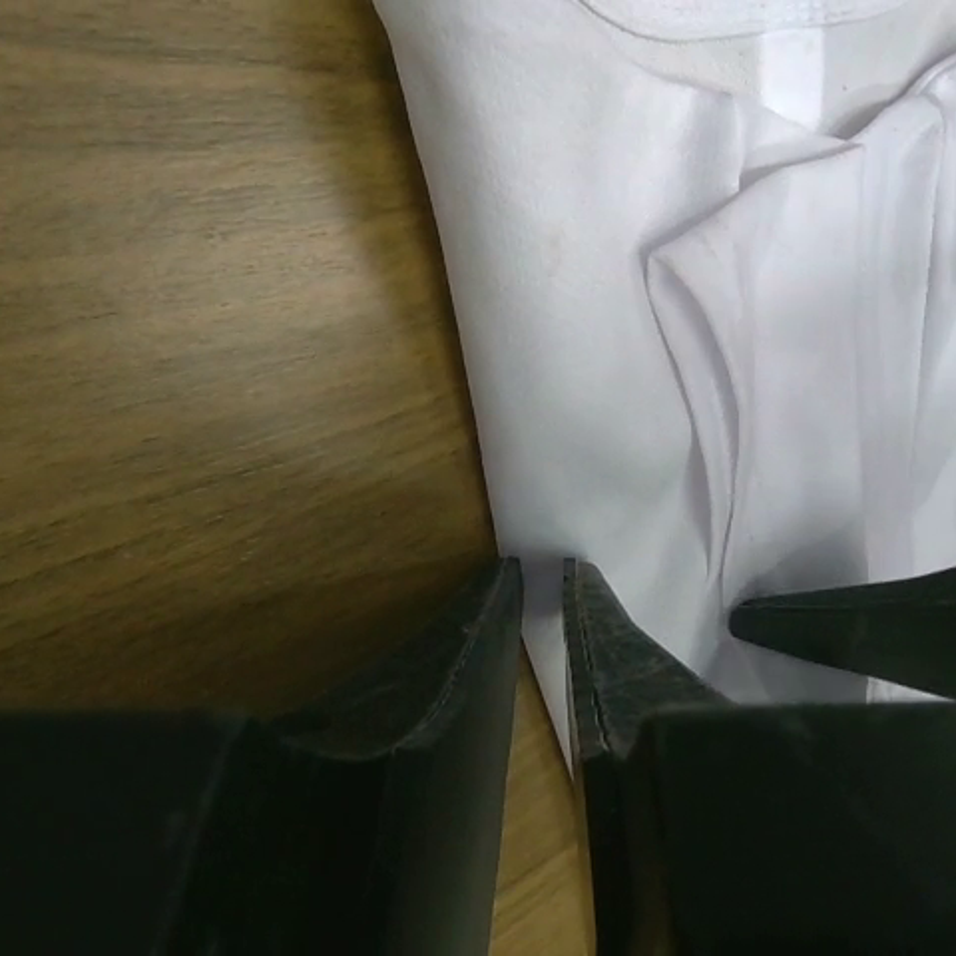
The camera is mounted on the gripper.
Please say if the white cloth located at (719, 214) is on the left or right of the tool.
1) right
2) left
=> 1) right
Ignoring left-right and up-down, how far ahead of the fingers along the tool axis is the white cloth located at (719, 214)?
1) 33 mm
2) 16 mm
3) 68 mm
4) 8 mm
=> 3) 68 mm
